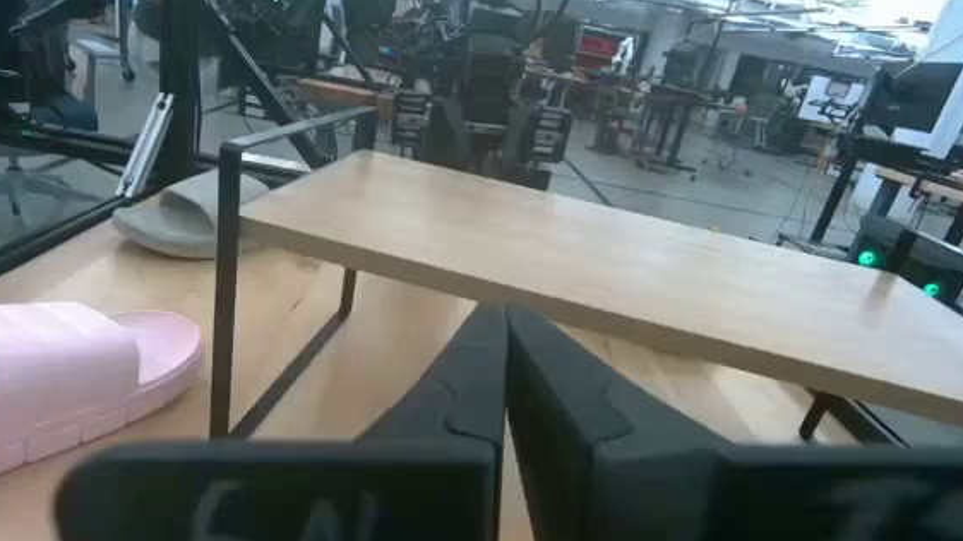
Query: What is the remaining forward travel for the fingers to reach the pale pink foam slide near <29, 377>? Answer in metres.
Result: 0.133
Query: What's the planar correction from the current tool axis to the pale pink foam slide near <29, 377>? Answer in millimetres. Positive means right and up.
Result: -213, -99
